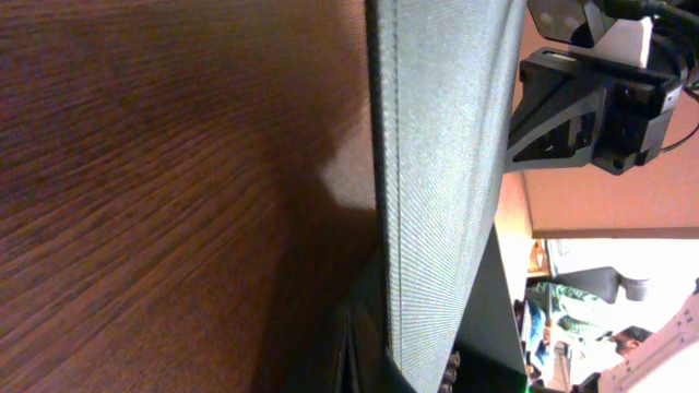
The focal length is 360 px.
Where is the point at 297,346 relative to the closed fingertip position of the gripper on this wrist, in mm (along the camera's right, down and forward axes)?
(-28, 50, 101)

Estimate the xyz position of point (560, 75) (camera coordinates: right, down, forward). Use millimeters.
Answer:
(145, -84, 242)

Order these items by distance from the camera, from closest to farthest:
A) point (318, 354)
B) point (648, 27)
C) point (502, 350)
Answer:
point (318, 354) < point (648, 27) < point (502, 350)

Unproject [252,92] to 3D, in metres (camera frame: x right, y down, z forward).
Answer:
(-0.051, -0.055, 0.186)

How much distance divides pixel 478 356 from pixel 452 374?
3.4cm

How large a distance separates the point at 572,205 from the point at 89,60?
1.02 m

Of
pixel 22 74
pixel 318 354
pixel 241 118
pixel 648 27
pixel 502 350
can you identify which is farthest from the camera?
pixel 502 350

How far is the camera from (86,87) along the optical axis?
4.88 inches

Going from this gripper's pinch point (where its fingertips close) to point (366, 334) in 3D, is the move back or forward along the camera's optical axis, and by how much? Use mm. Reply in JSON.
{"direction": "back", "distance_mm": 22}

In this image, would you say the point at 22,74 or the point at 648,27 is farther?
the point at 648,27

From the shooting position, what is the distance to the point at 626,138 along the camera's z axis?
237 millimetres

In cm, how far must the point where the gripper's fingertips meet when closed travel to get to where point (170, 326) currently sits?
8.6

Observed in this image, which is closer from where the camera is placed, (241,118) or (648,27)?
(241,118)

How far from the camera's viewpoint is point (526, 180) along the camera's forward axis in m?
0.91

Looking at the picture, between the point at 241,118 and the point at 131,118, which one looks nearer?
the point at 131,118

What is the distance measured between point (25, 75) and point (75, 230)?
0.05 metres

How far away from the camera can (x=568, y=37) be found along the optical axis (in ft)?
0.77

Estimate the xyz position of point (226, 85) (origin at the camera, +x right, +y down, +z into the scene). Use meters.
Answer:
(-0.060, -0.055, 0.173)

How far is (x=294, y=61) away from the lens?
0.22 meters

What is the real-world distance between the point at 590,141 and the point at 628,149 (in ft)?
0.07

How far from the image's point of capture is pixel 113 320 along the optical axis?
4.90 inches

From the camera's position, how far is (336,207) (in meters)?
0.24

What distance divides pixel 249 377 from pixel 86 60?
14.9 centimetres

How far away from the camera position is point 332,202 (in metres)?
0.23

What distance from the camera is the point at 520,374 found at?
31.6 centimetres

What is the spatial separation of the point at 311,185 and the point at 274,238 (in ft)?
0.15

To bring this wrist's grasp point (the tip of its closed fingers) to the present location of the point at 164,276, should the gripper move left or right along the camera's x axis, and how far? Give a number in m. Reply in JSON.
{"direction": "left", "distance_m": 0.073}
